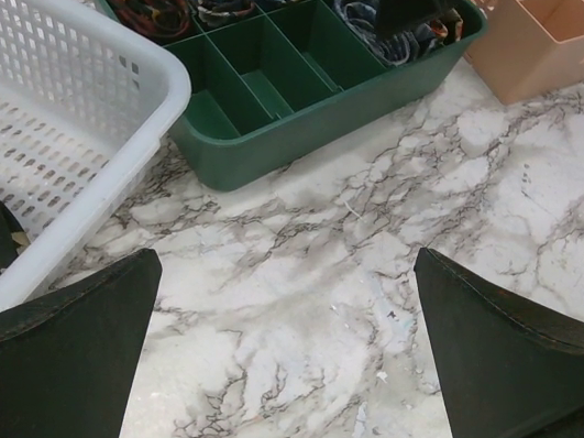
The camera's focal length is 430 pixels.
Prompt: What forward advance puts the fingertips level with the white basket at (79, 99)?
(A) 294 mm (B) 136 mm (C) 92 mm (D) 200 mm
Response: (D) 200 mm

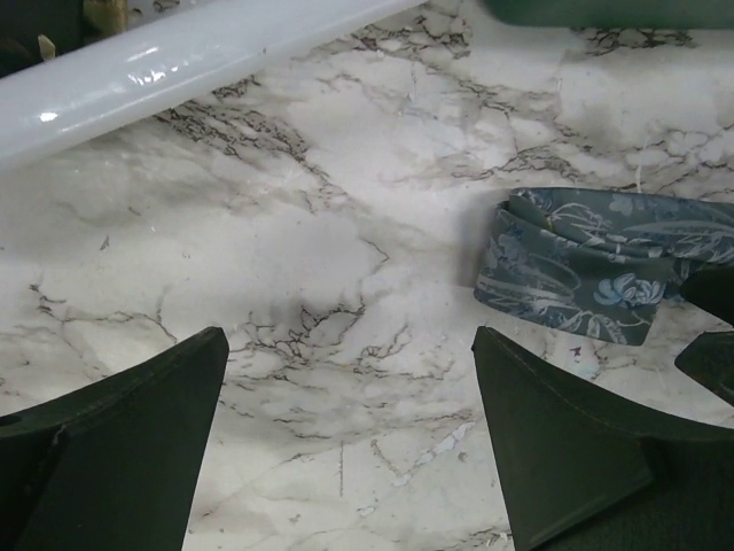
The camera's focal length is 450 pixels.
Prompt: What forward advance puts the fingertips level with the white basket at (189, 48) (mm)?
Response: 20 mm

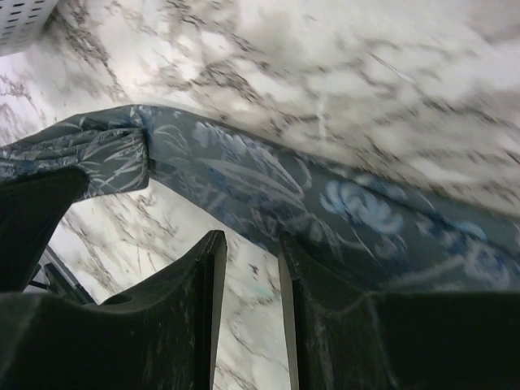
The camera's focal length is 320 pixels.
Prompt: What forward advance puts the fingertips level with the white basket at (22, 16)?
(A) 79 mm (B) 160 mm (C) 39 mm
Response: (B) 160 mm

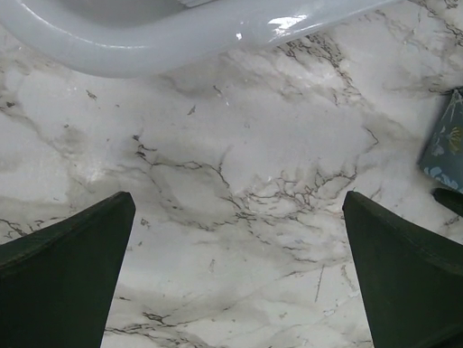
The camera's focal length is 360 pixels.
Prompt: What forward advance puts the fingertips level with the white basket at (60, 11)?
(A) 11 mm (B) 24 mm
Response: (A) 11 mm

